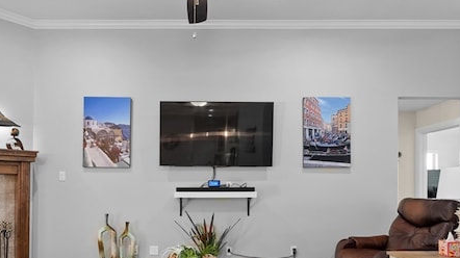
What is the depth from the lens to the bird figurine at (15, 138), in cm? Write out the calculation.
Edge pixels: (15, 127), (15, 149)
Actual size across the line of sight ≈ 25.0 cm
Size in pixels = 149 - 127 = 22 px
Focal length ≈ 370 px
Depth = focal length * actual size / size in pixels = 370 * 25.0 / 22 = 420.5 cm
